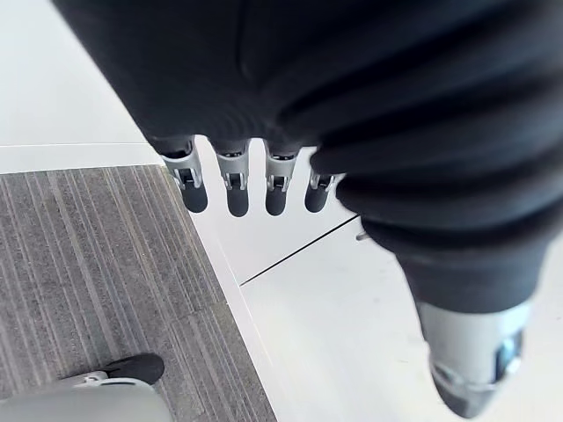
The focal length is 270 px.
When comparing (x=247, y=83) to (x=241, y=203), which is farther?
(x=241, y=203)

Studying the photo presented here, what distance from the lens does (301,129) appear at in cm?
6.9

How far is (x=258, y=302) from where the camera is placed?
1.866 feet

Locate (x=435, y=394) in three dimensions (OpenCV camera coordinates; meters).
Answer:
(0.174, 0.211, 0.318)

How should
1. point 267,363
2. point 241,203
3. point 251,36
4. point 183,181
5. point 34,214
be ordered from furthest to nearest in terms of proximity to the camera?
1. point 267,363
2. point 34,214
3. point 241,203
4. point 183,181
5. point 251,36

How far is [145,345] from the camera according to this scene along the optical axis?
52.9cm

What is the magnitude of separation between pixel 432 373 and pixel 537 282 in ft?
0.156

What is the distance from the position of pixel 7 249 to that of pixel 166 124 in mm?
595

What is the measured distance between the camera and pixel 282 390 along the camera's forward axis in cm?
61.1

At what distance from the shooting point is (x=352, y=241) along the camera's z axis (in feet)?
1.133

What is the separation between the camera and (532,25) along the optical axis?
1.57 inches

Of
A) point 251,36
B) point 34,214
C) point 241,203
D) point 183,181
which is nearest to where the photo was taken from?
point 251,36

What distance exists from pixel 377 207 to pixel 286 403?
69.9cm

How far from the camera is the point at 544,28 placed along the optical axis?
1.60 inches

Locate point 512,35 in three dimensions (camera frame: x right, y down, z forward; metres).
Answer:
(0.034, -0.028, 0.040)

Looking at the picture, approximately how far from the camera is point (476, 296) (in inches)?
2.57

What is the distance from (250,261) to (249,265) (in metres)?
0.011

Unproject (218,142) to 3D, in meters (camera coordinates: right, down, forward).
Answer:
(-0.032, -0.033, 0.117)

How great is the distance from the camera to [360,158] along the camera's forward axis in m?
0.064

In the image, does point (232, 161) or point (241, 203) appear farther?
point (241, 203)

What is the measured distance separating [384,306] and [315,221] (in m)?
0.143

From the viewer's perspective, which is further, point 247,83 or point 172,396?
point 172,396

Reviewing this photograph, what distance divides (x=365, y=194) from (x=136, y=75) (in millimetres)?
65
